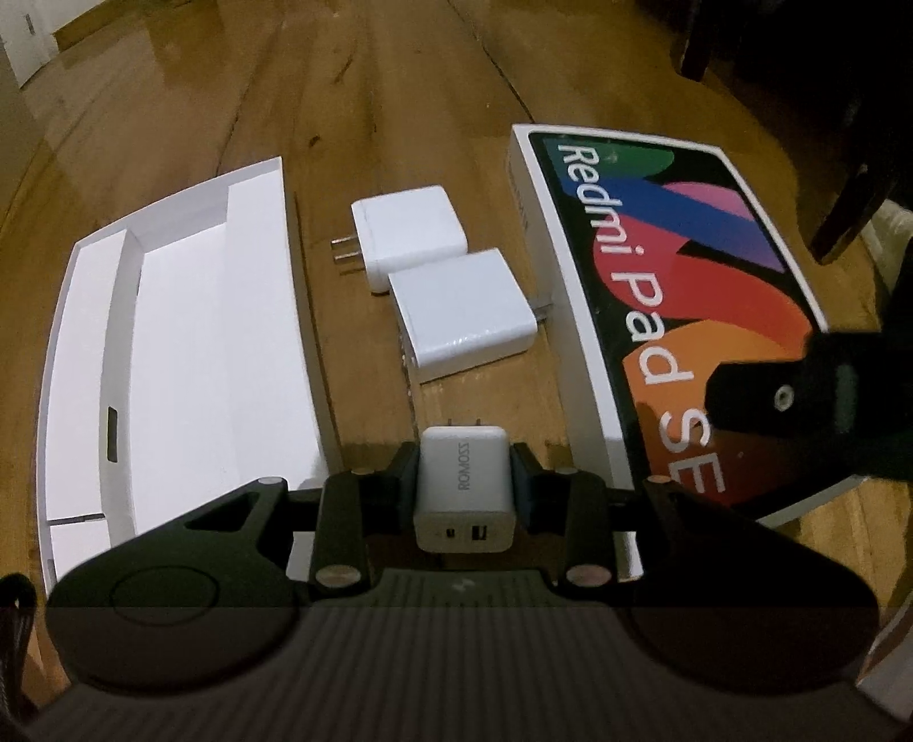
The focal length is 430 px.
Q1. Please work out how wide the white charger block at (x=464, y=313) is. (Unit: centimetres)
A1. The white charger block at (x=464, y=313): about 5.8cm.

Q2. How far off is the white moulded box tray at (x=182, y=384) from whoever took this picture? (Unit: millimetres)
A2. 187mm.

